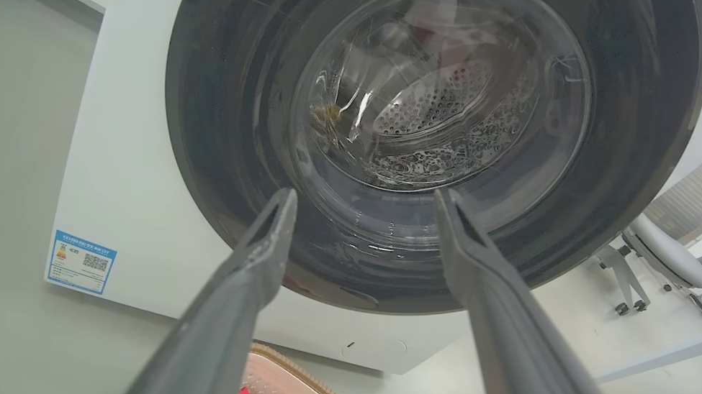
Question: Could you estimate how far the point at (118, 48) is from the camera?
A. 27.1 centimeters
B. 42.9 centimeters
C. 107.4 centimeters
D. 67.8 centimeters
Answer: A

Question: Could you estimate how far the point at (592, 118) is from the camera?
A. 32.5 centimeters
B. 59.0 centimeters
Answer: A

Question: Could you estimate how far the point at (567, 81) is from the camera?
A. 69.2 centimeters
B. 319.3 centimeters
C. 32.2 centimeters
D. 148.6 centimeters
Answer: C

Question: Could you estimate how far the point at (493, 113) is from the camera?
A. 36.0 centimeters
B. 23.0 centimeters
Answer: A

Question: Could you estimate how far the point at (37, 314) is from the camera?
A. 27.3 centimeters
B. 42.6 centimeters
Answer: B

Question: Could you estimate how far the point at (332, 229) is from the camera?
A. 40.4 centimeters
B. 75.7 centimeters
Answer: A

